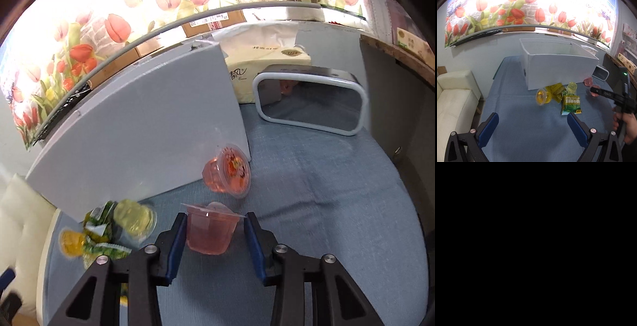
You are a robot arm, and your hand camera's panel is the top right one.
Could you estimate how far the yellow packet at x=555, y=91 is from the camera? Measure in centimetres. Leave out the unit.
Answer:
23.8
How far from the camera would you say the white box at x=559, y=71 is? Measure in centimetres. Leave out the unit.
Answer:
24.3
Is the pale cup at x=572, y=87 further back in the scene than the yellow jelly cup at x=542, y=97? Answer yes or no.
Answer:
yes
